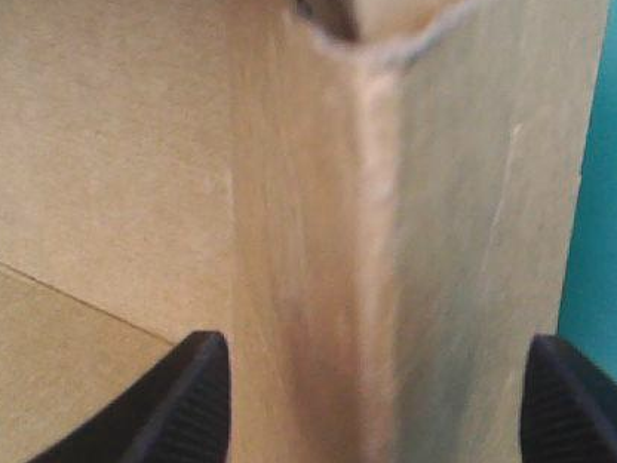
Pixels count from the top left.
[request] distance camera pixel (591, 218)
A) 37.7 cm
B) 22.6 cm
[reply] B
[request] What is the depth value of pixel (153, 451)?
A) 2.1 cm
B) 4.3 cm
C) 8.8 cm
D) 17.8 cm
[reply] C
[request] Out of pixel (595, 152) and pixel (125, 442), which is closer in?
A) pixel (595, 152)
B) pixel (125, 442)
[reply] B
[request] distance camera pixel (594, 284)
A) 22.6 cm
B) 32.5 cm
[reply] A
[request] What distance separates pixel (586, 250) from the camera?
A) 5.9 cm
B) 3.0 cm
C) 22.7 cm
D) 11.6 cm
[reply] C
